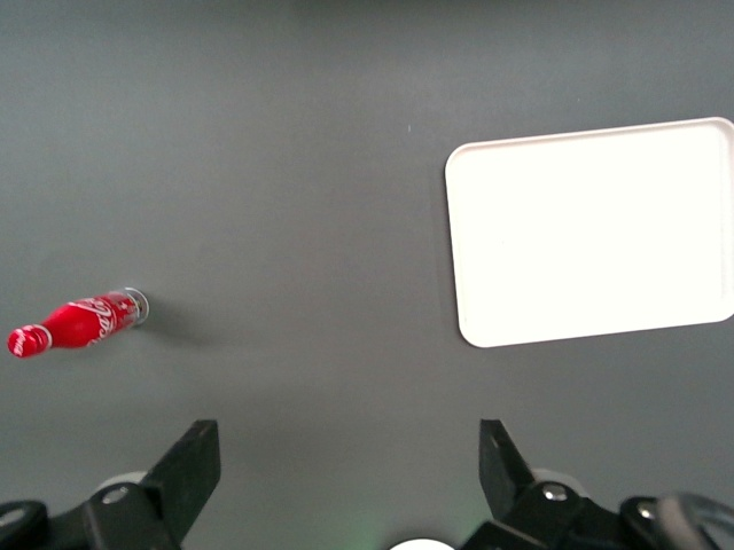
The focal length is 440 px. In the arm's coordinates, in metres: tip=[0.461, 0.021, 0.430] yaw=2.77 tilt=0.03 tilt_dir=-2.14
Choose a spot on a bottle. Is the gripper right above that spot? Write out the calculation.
Bottle: at (80, 323)
Going straight down, the gripper lands at: (365, 282)
Gap right in the image ~ -0.296 m
Gap up in the image ~ -0.022 m
Image right, in the arm's axes = (cos(yaw), sin(yaw)) = (cos(2.77), sin(2.77)) = (-0.932, 0.363)
Image up, in the arm's axes = (-sin(yaw), cos(yaw)) = (-0.363, -0.932)
Move = gap right * image right + gap up * image up = -0.296 * (-0.932, 0.363) + (-0.022) * (-0.363, -0.932) = (0.284, -0.087) m
Target = tip + move = (0.461, 0.021) + (0.284, -0.087) = (0.745, -0.066) m
Distance to move = sqrt(0.284**2 + (-0.087)**2) = 0.297 m
Lined up (within 0.02 m)? 0.297 >= 0.02, so no
